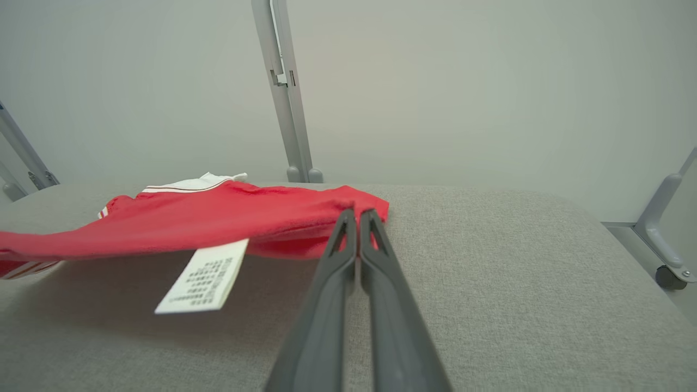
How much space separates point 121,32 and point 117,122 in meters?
0.280

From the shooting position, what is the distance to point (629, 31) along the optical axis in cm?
50.1

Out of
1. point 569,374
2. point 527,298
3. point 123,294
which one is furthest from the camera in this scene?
point 123,294

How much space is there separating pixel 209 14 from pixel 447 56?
1.818 feet

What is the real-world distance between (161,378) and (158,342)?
0.116ft

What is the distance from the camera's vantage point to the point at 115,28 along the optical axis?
65.5cm

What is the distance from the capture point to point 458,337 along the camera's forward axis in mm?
225

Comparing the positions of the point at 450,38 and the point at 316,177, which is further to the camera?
the point at 316,177

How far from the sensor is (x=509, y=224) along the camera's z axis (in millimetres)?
346

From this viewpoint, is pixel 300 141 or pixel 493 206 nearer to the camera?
pixel 493 206

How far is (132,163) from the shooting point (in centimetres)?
90.1

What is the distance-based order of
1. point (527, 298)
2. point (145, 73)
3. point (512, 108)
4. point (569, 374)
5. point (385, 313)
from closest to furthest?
point (385, 313) → point (569, 374) → point (527, 298) → point (512, 108) → point (145, 73)

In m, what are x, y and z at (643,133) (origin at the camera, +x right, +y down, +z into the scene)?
(0.702, -0.148, 0.601)

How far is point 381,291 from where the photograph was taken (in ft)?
0.225

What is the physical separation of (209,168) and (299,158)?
0.301m

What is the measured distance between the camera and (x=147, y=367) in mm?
217

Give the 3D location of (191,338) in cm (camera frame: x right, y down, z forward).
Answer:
(-14.0, 12.8, 23.5)

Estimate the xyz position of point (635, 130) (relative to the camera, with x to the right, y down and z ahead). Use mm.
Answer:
(680, -154, 600)

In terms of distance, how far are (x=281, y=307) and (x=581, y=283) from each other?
0.993ft

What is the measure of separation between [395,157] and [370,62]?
0.247 metres

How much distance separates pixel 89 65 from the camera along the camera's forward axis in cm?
72.2

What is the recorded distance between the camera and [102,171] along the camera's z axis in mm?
944

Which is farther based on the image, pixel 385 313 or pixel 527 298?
pixel 527 298
